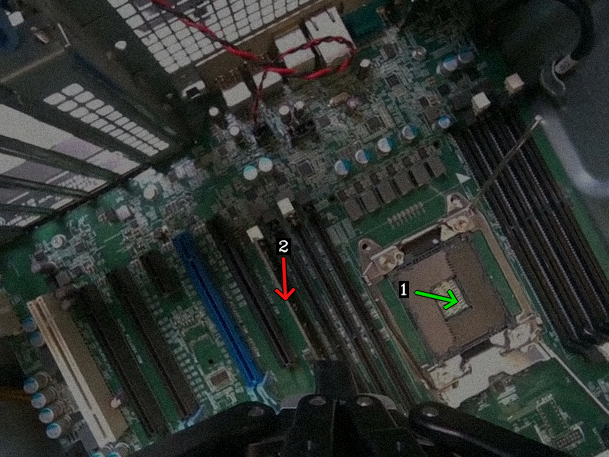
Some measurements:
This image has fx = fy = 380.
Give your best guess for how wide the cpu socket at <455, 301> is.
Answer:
79 millimeters or so.
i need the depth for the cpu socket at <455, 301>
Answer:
The camera is 210 millimeters from the cpu socket at <455, 301>.
